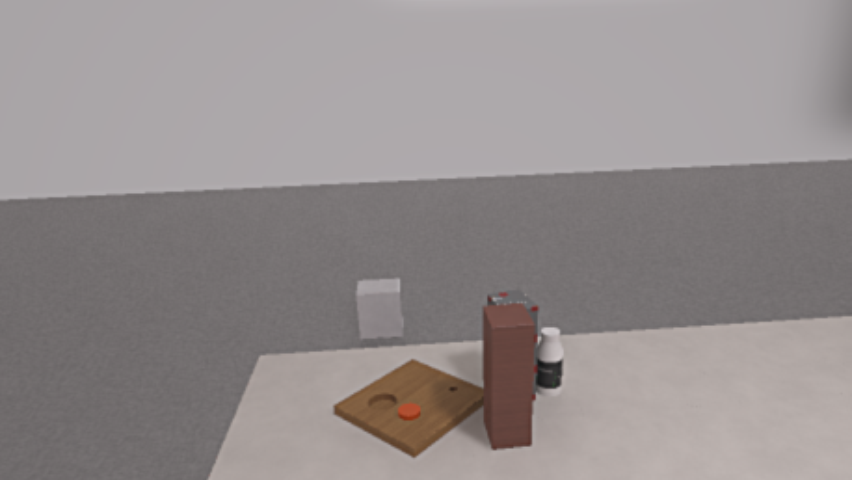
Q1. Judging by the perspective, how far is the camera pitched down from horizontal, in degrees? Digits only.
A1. 19

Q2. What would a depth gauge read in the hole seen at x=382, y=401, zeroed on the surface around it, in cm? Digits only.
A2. 1.3

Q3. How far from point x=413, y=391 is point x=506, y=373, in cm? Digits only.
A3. 22.1

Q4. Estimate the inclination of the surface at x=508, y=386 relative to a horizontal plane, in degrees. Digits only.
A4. 90

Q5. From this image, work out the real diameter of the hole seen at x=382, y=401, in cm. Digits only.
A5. 4.8

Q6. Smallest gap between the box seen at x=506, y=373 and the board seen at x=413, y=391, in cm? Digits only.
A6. 2.7

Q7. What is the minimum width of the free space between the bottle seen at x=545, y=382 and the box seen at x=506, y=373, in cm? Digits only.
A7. 7.5

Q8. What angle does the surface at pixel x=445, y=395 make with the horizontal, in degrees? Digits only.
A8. 1

